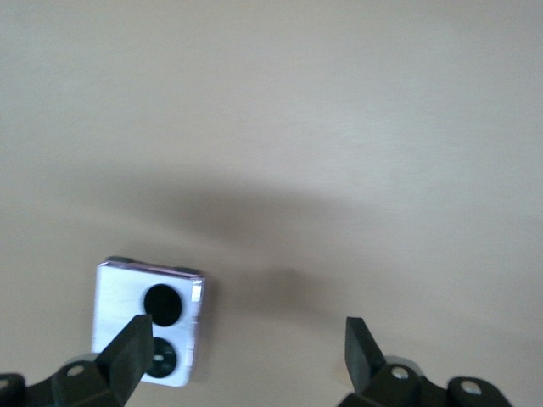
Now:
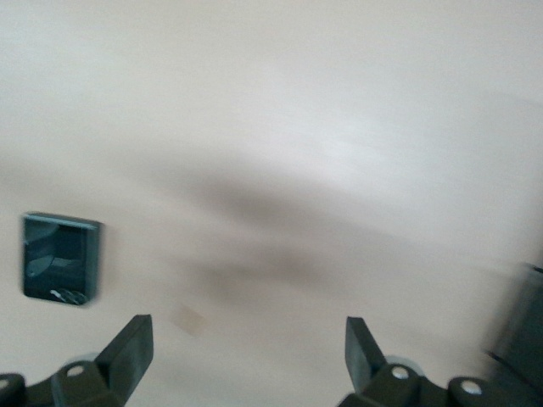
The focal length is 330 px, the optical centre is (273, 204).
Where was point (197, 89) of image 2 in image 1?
[349, 67]
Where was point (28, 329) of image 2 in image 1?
hidden
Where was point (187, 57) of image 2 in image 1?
[333, 26]
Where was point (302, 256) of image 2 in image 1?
[498, 274]
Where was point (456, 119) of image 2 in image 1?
out of view
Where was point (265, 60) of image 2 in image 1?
[440, 22]
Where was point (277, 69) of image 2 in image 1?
[456, 33]
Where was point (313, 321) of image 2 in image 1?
[517, 359]
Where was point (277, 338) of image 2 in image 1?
hidden
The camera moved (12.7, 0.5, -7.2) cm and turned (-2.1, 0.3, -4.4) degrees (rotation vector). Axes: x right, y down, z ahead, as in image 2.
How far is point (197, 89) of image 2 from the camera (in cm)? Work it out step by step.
Same point in image 1: (349, 67)
Lens distortion: small
Without the rotation = (349, 67) rotated by (2.1, -0.3, 4.4) degrees = (359, 59)
Parallax in x = 359 - 197 = 162 px
Pixels from centre = 359 - 273 = 86 px
Depth = (focal length × move right - pixels from centre × move ahead) / parallax = (330 × 12.7 - 86 × (-7.2)) / 162 = (4191 - (-619.2)) / 162 = 4810.2 / 162 = 29.7 cm
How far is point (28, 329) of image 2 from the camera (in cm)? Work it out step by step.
Same point in image 1: hidden, so can't triangulate
Estimated depth ≈ 33.7 cm
